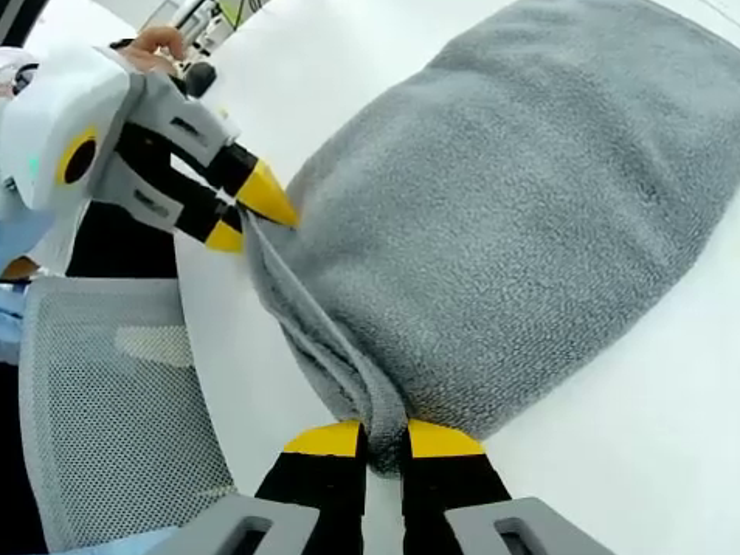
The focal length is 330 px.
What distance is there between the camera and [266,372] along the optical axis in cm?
19.5

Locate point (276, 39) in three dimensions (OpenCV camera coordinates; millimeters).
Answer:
(-123, -314, 337)

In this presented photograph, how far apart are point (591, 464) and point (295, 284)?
0.164 metres

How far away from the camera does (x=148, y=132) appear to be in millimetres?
142

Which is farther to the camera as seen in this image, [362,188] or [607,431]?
[362,188]

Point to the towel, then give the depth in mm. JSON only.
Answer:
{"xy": [560, 179], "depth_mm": 123}

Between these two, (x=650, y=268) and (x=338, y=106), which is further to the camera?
(x=338, y=106)

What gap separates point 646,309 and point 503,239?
71 mm

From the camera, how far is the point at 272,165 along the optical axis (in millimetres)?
245

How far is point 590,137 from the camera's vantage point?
11.9 cm

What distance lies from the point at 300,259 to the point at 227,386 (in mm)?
112

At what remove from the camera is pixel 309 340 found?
15.2 centimetres

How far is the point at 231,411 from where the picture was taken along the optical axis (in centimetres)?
20.3

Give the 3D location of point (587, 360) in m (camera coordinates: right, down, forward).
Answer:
(0.087, 0.033, 0.108)

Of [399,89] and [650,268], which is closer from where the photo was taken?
[650,268]

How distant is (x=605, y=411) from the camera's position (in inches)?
4.01

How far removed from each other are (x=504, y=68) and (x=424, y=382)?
17.2 centimetres

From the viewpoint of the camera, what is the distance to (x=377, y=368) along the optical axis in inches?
5.32

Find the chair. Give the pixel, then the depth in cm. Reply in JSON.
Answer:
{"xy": [110, 410], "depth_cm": 19.4}
